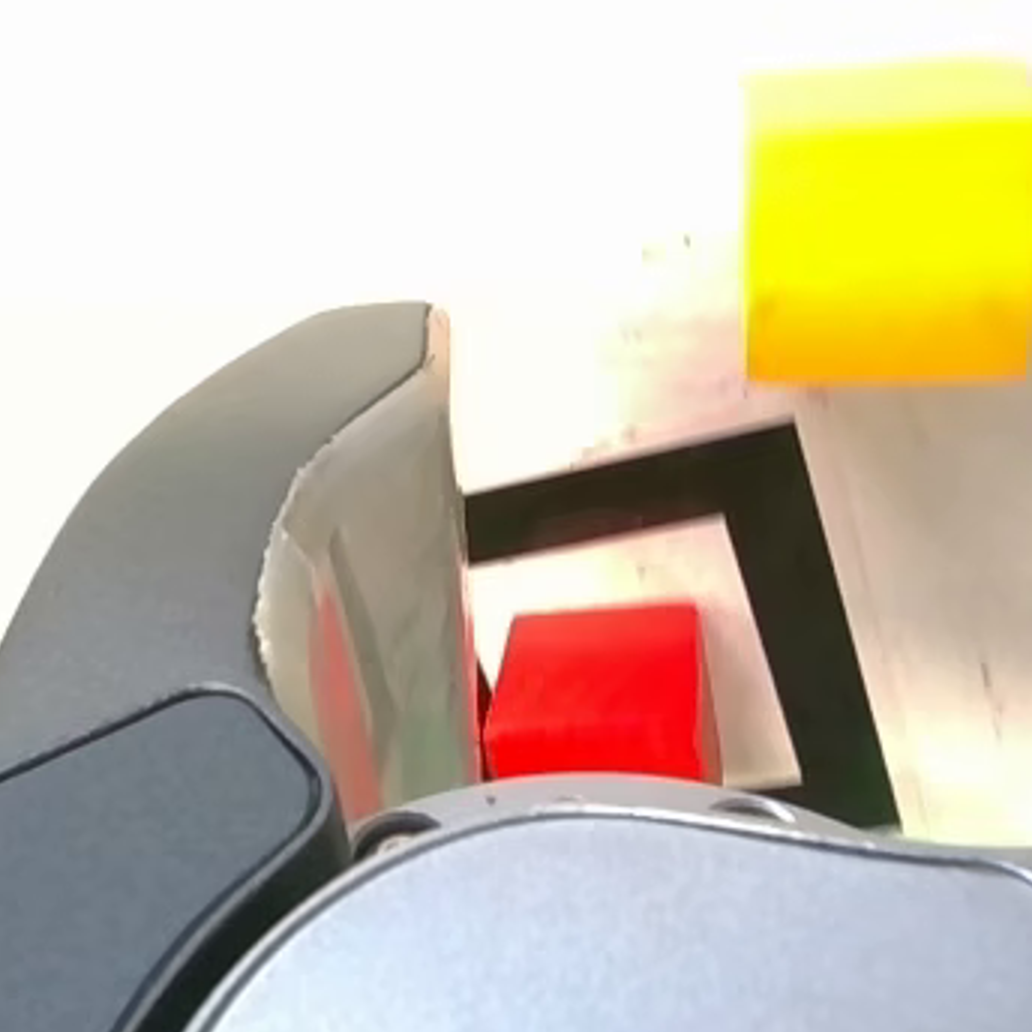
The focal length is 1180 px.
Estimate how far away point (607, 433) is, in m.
0.234
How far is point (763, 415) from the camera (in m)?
0.225
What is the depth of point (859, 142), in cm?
16.3
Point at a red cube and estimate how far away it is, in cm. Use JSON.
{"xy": [601, 691], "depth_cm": 22.6}
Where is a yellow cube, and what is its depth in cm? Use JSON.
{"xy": [901, 181], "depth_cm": 16.4}
